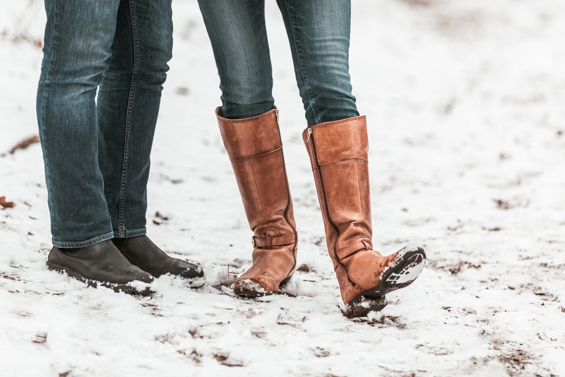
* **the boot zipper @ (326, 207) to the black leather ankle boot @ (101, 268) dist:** 52 cm
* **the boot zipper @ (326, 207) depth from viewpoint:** 152 cm
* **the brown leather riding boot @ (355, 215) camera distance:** 150 cm
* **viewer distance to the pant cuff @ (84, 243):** 150 cm
